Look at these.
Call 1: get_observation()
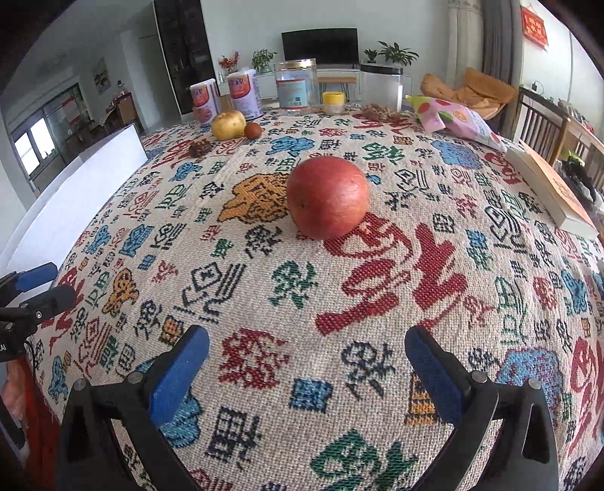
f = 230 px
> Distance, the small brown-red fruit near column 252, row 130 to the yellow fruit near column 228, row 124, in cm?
I'd say 5.2 centimetres.
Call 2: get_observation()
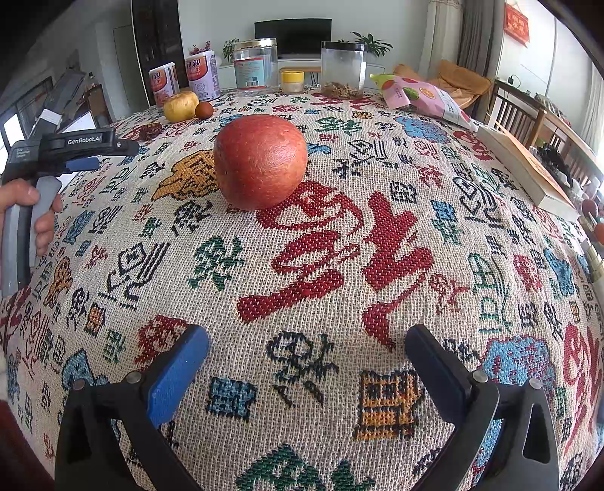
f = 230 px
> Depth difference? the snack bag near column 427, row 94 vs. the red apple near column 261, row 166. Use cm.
Roughly 17.2 centimetres.
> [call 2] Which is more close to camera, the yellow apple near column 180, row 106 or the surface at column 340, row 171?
The surface at column 340, row 171 is in front.
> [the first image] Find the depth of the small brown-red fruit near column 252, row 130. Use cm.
34.3 centimetres.
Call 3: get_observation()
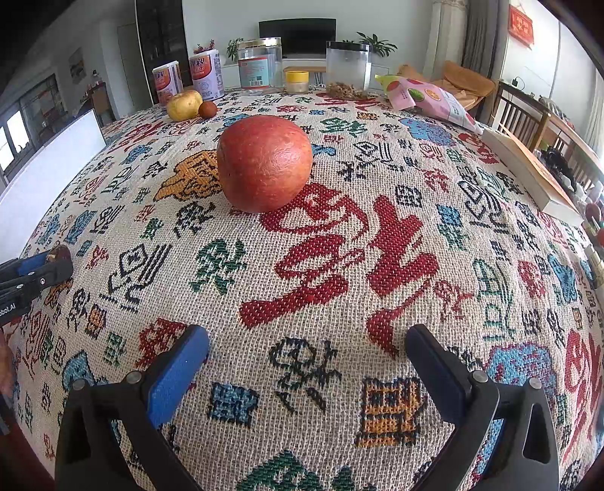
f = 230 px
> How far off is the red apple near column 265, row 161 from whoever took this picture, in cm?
Close to 11.5 centimetres.
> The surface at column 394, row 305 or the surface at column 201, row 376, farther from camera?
The surface at column 394, row 305 sits farther back.
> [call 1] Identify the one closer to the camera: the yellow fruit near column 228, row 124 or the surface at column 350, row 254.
the surface at column 350, row 254
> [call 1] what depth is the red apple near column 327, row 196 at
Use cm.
About 14.8 centimetres from the camera.
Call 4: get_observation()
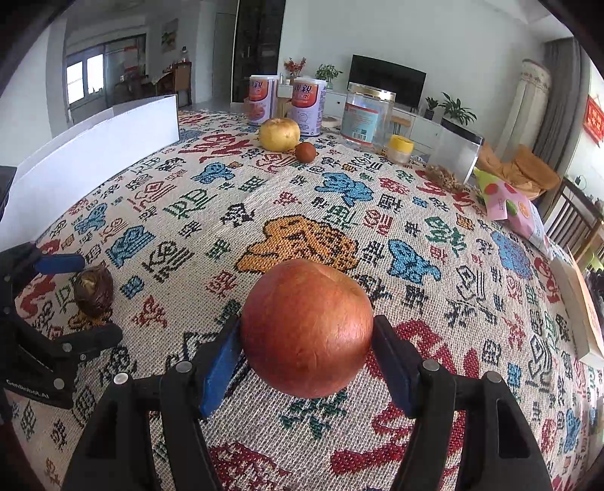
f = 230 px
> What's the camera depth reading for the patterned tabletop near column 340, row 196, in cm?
Approximately 26.3 centimetres.
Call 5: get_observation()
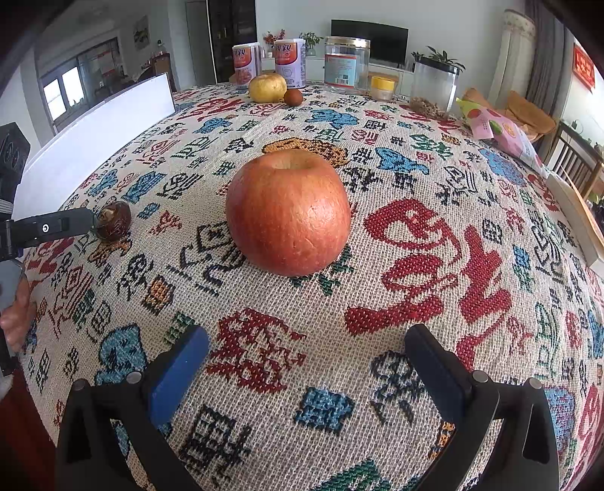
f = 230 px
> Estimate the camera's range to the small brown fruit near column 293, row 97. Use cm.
The depth is 29.7 centimetres.
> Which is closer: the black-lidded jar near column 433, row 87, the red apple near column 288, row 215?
Looks like the red apple.
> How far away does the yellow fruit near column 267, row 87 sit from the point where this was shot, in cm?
Roughly 30.0 centimetres from the viewpoint.
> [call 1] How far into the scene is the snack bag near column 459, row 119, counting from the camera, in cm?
Its depth is about 29.7 centimetres.
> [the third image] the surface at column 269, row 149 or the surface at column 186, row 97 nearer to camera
The surface at column 269, row 149, I think.
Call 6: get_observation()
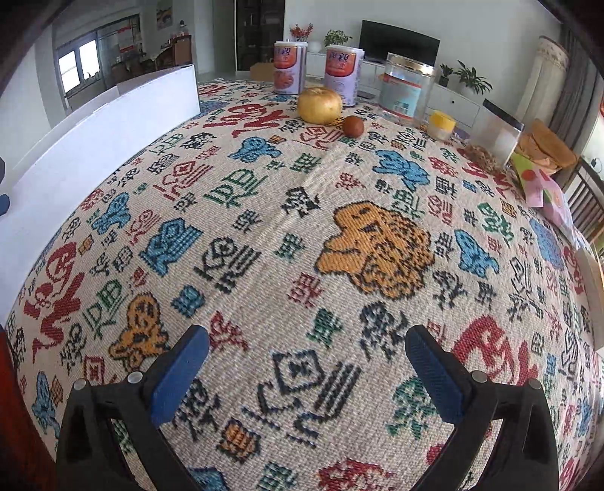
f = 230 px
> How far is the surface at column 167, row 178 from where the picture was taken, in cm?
The depth is 21.3 centimetres.
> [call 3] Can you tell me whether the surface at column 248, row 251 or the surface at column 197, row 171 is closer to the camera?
The surface at column 248, row 251, by the look of it.
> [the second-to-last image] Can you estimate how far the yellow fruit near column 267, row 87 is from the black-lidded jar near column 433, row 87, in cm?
They're about 29.3 centimetres apart.
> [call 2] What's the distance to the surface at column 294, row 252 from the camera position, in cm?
That's 14.1 centimetres.
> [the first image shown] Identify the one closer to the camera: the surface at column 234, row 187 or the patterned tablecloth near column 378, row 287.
The patterned tablecloth near column 378, row 287 is closer.
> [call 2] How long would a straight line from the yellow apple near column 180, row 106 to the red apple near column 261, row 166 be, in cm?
Around 32.4 centimetres.
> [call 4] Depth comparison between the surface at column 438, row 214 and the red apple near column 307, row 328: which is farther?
The surface at column 438, row 214 is further away.
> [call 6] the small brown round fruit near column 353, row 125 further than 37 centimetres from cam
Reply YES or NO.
NO.
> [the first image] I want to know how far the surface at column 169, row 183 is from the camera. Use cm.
The depth is 30.4 centimetres.
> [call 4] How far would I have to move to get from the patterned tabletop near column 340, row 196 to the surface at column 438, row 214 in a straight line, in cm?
That's roughly 13.9 centimetres.
